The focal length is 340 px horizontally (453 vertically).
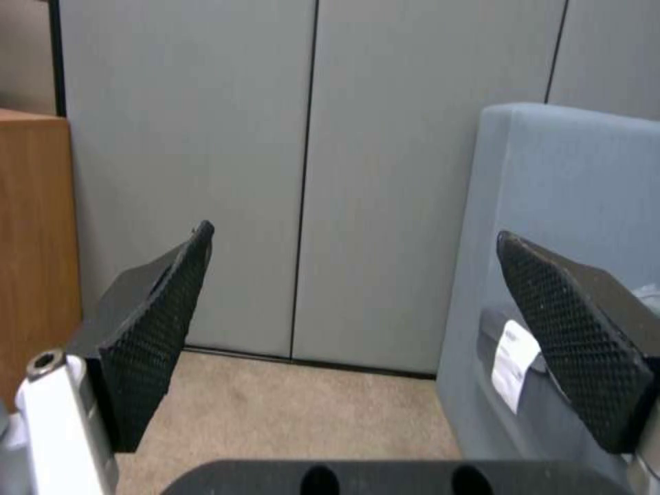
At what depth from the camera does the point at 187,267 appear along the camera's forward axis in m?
0.10

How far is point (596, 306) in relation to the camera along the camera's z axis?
0.08m

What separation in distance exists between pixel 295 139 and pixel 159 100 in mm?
311

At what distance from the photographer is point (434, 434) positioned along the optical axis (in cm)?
73.6

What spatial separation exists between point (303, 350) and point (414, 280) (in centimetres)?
31.9

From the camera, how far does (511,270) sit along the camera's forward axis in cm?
11.4

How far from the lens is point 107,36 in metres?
0.72

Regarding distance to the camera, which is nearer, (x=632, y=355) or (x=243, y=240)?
(x=632, y=355)

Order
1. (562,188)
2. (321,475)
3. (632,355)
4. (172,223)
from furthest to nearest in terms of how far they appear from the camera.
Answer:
1. (172,223)
2. (562,188)
3. (632,355)
4. (321,475)

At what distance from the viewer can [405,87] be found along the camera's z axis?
743 millimetres

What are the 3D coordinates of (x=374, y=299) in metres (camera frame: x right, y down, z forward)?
(0.112, 0.095, 0.850)

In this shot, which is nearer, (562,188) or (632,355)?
(632,355)

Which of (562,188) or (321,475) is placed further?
(562,188)

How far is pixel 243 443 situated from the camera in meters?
0.66

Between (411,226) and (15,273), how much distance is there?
0.82 metres

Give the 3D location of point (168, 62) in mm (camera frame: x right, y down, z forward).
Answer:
(-358, -311, 730)

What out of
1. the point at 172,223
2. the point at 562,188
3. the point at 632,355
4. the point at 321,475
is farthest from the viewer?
the point at 172,223

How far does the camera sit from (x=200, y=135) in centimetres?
76.4

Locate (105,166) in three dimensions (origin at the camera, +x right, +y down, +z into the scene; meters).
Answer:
(-0.527, -0.147, 0.775)

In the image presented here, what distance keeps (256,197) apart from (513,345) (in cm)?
57.9

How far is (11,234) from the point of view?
0.62 metres

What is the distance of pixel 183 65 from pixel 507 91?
0.72 m
